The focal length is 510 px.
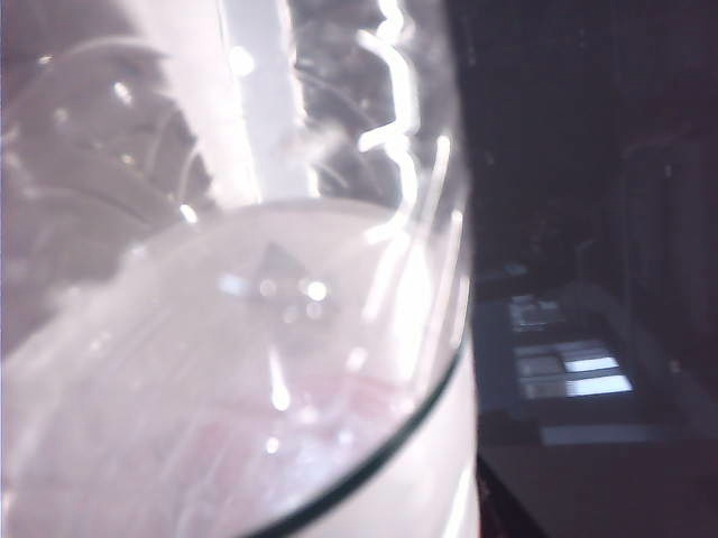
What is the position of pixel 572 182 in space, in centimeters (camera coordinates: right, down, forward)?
(16.9, -7.0, 41.9)

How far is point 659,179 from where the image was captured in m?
0.40

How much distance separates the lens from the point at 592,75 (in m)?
0.41

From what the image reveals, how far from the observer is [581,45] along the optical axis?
0.41 metres

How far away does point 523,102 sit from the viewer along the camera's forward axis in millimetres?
424

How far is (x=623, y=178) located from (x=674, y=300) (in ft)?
0.34

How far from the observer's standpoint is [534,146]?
0.42 meters

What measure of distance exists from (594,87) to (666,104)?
0.180 ft

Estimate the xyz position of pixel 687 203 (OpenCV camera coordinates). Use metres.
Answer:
(0.250, -0.050, 0.398)

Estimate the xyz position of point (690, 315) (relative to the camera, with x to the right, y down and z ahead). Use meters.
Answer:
(0.256, 0.038, 0.403)

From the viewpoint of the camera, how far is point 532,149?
425mm

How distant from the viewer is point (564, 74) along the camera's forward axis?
1.369ft

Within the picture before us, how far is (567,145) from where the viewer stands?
1.376 ft

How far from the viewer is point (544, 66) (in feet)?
1.38

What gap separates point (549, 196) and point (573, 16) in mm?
145
